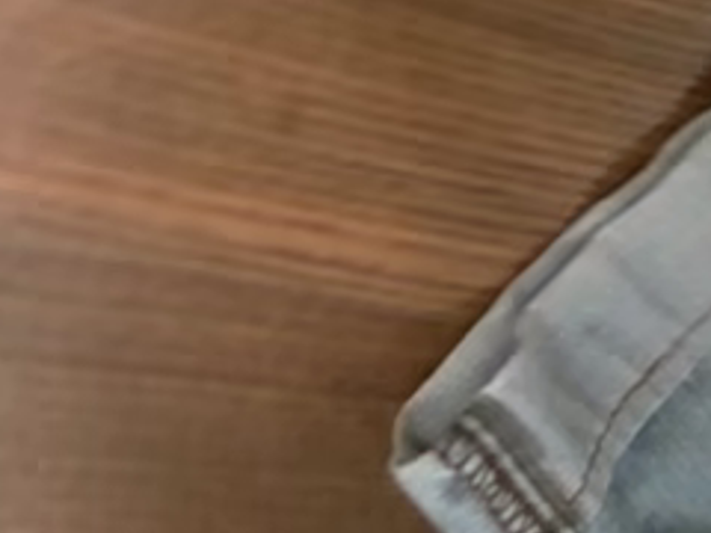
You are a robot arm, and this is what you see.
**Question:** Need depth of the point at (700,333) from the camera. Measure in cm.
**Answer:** Roughly 18.1 centimeters

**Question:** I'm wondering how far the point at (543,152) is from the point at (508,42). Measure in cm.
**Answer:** Roughly 2.0 centimeters

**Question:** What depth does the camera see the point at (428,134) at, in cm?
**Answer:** Roughly 16.6 centimeters

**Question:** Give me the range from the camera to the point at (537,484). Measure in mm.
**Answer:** Roughly 178 millimeters

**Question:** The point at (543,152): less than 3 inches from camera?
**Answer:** No

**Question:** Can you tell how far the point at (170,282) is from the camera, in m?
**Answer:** Roughly 0.165 meters

